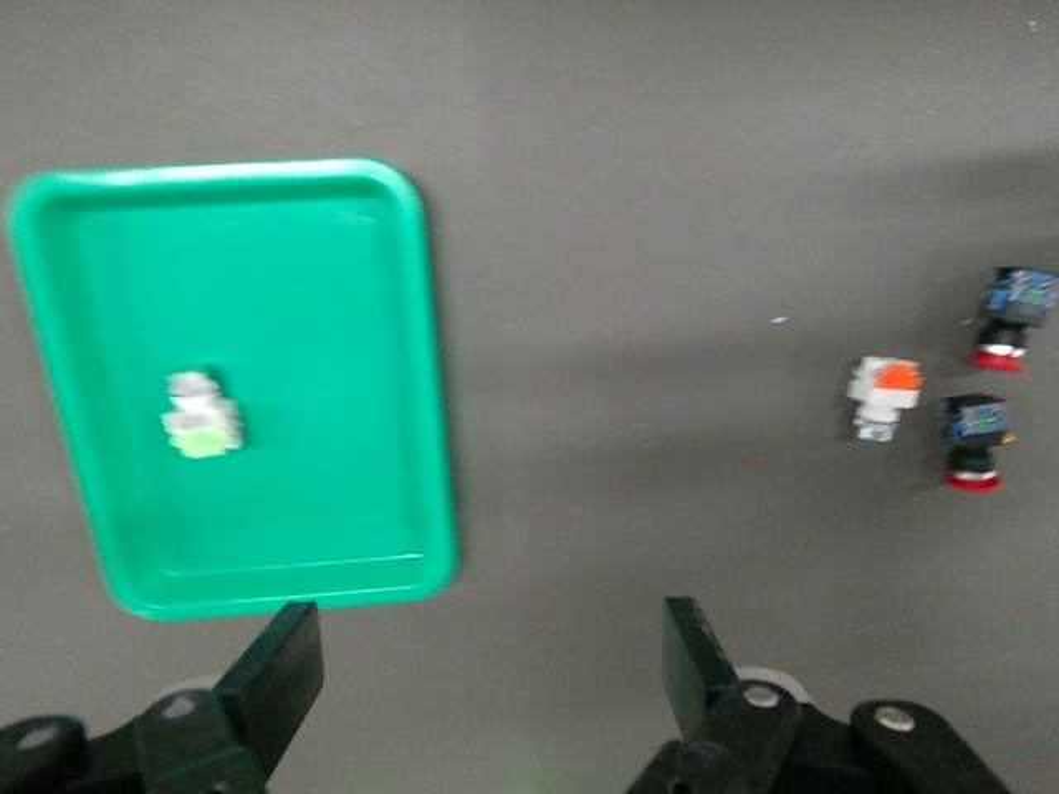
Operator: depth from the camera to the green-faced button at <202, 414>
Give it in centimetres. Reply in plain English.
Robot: The green-faced button at <202, 414> lies at roughly 45.4 centimetres from the camera.
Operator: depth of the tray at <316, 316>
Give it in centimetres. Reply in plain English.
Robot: The tray at <316, 316> lies at roughly 47.0 centimetres from the camera.
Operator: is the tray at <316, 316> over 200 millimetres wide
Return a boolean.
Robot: true
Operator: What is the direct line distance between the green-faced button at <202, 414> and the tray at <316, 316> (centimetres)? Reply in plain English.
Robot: The vector from the green-faced button at <202, 414> to the tray at <316, 316> has a length of 10.6 centimetres.
